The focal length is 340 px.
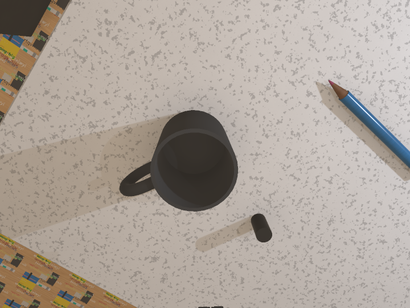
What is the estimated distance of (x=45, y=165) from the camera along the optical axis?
0.333 metres

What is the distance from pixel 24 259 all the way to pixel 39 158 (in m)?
1.276

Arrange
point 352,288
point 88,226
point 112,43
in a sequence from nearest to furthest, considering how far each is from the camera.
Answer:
point 112,43
point 88,226
point 352,288

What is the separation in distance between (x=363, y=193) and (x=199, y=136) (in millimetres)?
184

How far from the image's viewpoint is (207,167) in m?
0.336

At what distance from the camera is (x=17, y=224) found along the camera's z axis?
1.151ft

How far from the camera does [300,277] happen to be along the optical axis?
1.257 feet

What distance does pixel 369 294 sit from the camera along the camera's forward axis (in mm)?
393

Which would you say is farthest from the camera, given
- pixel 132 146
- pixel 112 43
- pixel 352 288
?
pixel 352 288

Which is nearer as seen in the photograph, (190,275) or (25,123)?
(25,123)

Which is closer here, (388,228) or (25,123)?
(25,123)

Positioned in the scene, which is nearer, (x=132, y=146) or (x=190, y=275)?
(x=132, y=146)

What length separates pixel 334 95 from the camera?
12.77 inches

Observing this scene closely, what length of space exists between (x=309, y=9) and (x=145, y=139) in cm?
19.2

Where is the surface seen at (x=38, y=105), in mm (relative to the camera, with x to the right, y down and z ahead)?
(-156, -46, 316)

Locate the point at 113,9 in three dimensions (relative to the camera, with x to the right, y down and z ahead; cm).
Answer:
(-8.0, -12.6, 29.5)

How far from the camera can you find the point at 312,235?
1.207ft

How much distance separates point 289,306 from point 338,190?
0.151 meters

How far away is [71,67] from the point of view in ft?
1.010

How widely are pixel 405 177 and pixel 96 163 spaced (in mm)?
318

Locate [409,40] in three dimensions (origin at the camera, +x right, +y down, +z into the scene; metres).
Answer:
(0.189, -0.105, 0.313)

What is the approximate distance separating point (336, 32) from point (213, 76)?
11.9 cm

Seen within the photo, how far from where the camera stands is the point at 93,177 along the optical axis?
0.339m
